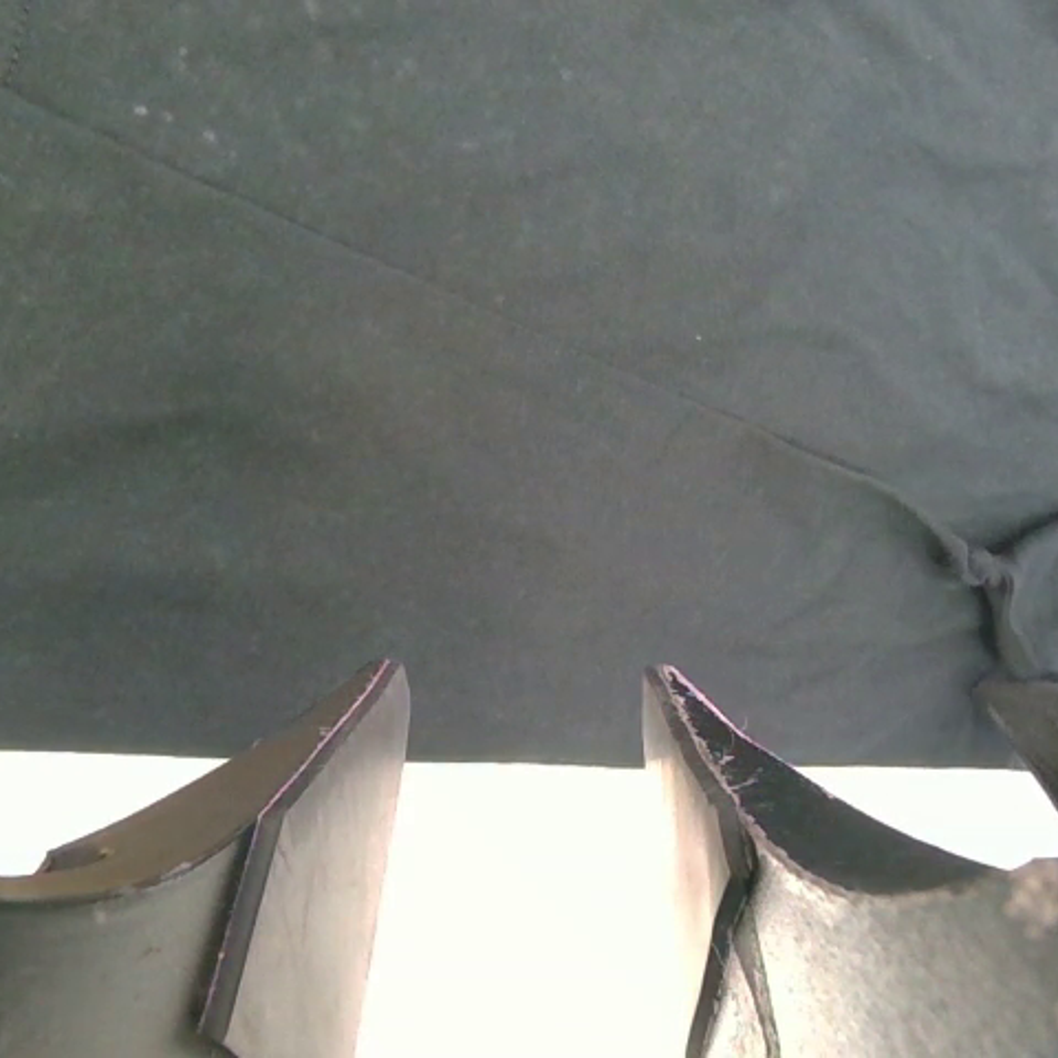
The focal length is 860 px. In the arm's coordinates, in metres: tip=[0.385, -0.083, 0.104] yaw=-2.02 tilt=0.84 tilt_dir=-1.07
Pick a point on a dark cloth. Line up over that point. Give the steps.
Dark cloth: pixel (527, 351)
Where the gripper would land: (338, 570)
Gap right in the picture ≈ 0.058 m
Gap up in the picture ≈ 0.058 m
Picture right, in the arm's axes = (cos(yaw), sin(yaw)) = (cos(-2.02), sin(-2.02)) = (-0.434, -0.901)
Picture up, in the arm's axes = (-sin(yaw), cos(yaw)) = (0.901, -0.434)
Move = gap right × picture right + gap up × picture up = 0.058 × (-0.434, -0.901) + 0.058 × (0.901, -0.434) = (0.027, -0.077) m
Target = tip + move = (0.385, -0.083) + (0.027, -0.077) = (0.412, -0.160) m
Length of the move = √(0.027² + (-0.077)²) = 0.082 m
Lined up to begin with (within 0.02 m)? 0.082 ≥ 0.02, so no
